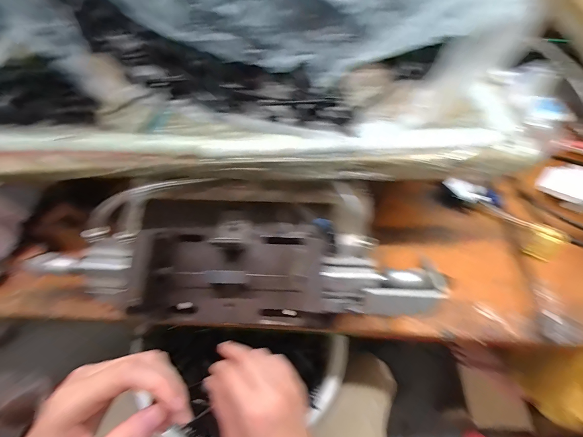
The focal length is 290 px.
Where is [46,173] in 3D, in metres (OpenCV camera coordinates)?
(-0.243, -0.045, 0.290)

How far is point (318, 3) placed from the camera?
0.31 m

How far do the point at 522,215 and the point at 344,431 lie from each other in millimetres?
412

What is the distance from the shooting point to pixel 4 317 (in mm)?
359

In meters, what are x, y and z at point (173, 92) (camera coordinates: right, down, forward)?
(-0.133, -0.143, 0.332)

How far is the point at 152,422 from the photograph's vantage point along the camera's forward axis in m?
0.19

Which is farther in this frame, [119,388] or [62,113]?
[62,113]

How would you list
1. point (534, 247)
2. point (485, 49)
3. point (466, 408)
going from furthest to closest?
point (466, 408) > point (534, 247) > point (485, 49)

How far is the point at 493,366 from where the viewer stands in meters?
0.75

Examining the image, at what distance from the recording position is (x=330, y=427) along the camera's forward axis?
1.421 ft

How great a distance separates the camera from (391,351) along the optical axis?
1.06m

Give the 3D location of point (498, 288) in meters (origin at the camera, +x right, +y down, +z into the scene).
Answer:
(0.264, 0.089, 0.376)

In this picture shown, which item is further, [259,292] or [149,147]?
[259,292]

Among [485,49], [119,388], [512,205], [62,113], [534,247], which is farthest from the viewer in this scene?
[512,205]

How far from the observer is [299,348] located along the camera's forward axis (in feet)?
1.59

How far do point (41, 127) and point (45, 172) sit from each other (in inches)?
2.67

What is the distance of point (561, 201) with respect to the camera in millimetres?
437

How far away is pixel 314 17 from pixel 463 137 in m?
0.20

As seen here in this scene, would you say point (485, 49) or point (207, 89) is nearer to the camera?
point (485, 49)

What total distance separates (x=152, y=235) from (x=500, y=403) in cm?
92.4

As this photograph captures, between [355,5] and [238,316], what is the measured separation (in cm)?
36.8

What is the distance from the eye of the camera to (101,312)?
361 mm

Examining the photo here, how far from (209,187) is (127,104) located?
0.433ft
